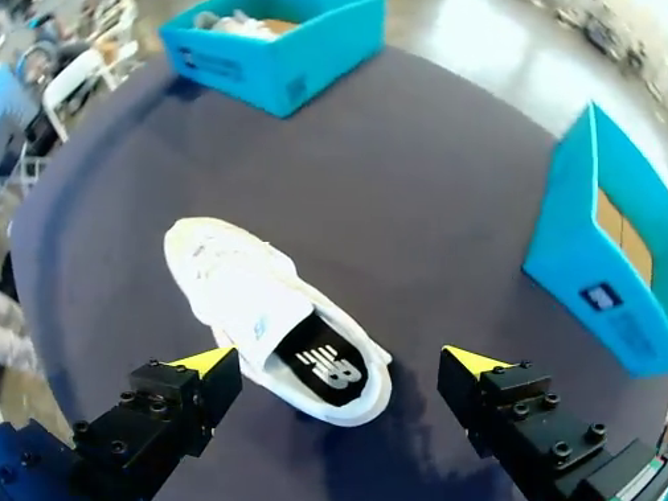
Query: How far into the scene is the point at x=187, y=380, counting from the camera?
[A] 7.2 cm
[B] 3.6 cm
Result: [A] 7.2 cm
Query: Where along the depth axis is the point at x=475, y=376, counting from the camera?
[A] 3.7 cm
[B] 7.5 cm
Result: [B] 7.5 cm
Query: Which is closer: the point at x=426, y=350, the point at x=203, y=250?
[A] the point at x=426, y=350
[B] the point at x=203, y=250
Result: [B] the point at x=203, y=250
